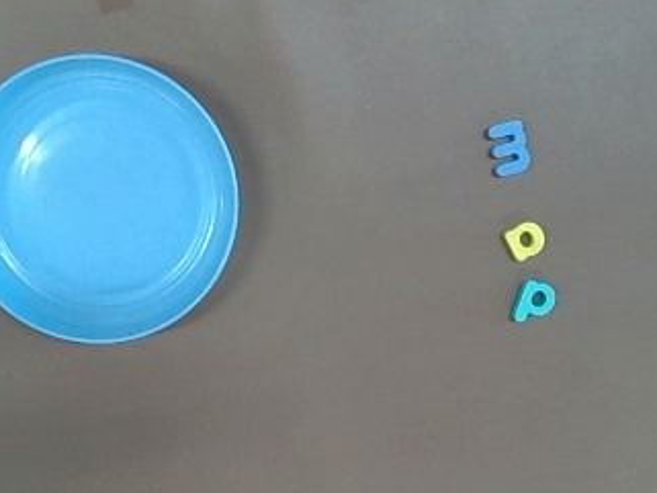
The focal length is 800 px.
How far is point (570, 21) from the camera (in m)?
0.544
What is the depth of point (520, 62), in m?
0.549
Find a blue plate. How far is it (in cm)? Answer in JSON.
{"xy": [93, 176], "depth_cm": 55.8}
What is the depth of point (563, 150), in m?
0.558
